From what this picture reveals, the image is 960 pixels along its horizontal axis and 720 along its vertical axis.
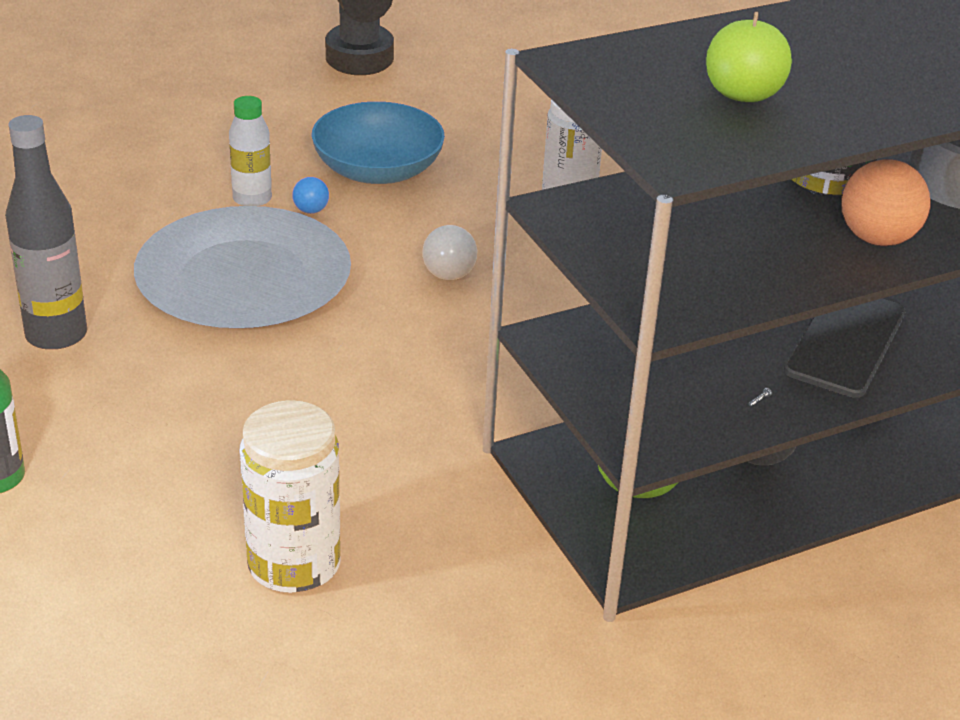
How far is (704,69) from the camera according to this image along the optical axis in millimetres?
1220

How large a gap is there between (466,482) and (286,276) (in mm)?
355

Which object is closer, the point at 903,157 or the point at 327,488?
the point at 327,488

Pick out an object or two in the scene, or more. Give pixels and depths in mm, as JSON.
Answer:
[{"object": "phone", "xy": [845, 347], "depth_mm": 1374}, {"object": "ball", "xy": [886, 202], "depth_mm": 1232}]

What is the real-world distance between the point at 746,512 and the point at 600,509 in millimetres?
127

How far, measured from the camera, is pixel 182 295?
1.628 m

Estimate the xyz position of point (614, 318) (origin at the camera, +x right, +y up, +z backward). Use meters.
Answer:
(0.098, 0.030, -1.185)

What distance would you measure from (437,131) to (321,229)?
0.218 m

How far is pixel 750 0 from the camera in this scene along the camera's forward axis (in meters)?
2.248

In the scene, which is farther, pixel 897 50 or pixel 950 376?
pixel 950 376

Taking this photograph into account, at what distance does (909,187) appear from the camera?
1.234 m

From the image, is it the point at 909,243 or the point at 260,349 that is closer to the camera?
the point at 909,243

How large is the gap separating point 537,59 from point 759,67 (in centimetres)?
17.3

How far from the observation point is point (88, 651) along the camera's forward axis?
1263mm

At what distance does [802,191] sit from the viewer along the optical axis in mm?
1337

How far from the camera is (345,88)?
6.555ft

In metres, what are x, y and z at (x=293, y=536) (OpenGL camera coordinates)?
(-0.147, -0.139, -1.276)

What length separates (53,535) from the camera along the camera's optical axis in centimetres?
136.2
